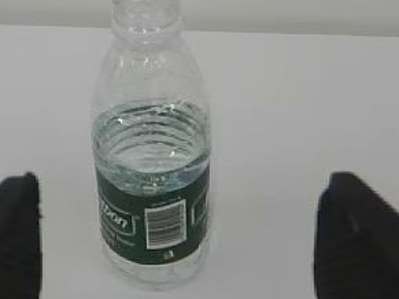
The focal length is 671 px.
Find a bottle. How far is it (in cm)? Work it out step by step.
Position in the image: (154, 164)
Edge pixels: (92, 137), (210, 128)
Span in pixels = √((210 − 92)² + (137 − 128)²) = 118 px
True span ≈ 5.9 cm
Depth = focal length × true span ÷ span in pixels = 671 × 5.9 ÷ 118 = 33.6 cm
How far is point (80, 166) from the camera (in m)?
0.459
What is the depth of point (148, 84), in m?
0.314
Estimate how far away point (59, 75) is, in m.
0.543
